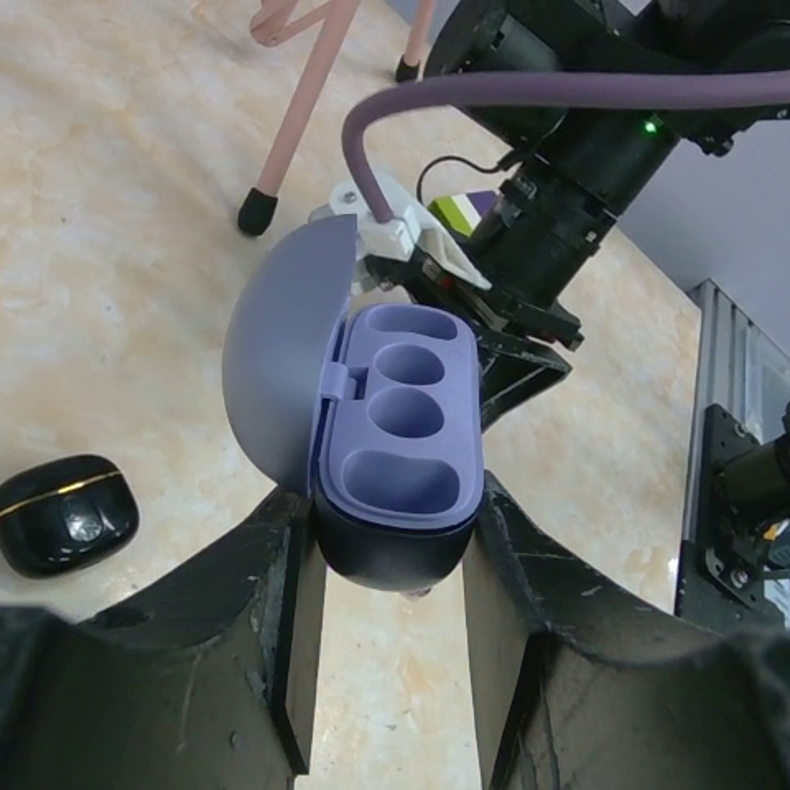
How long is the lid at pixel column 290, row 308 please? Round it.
End to end, the lid at pixel column 290, row 308 spans about 0.05m.
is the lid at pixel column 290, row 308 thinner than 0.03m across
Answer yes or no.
Yes
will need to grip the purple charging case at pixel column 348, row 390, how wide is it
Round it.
From the image, the width of the purple charging case at pixel column 348, row 390 is estimated at 0.06m.
